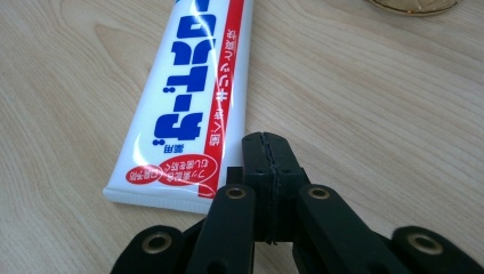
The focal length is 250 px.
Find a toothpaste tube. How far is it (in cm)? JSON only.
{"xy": [180, 150], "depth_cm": 10.5}
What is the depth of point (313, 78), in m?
0.135
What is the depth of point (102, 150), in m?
0.126
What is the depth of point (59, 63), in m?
0.152
